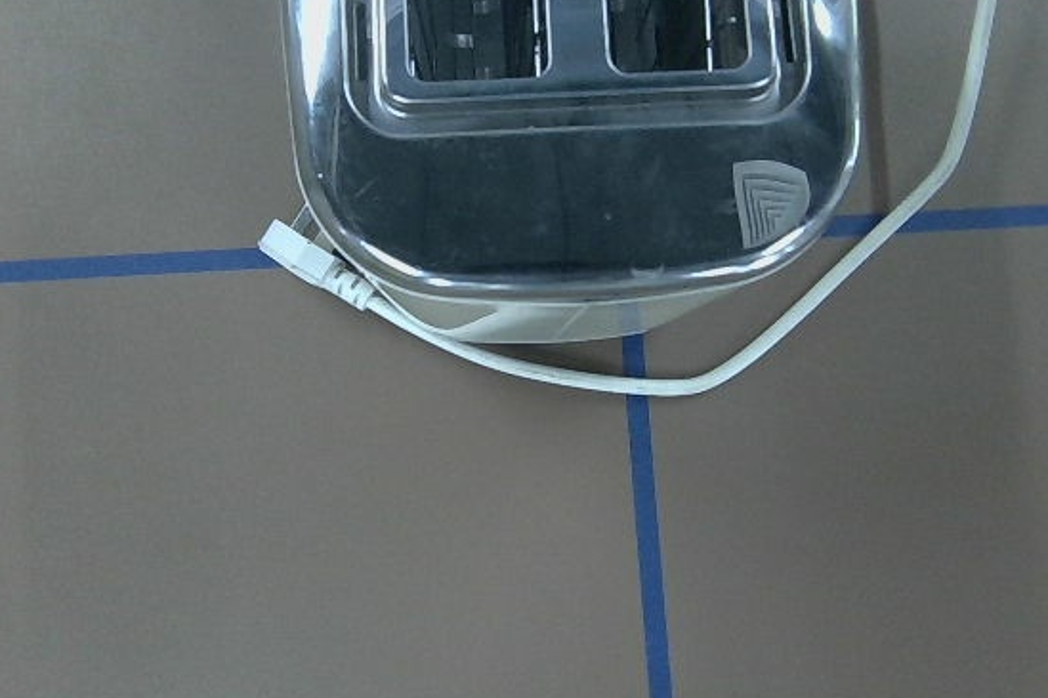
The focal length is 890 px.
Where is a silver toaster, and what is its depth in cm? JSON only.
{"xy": [560, 63], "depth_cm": 23.1}
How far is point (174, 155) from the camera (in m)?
0.419
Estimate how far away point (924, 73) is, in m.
0.425
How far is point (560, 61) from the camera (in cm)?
23.1
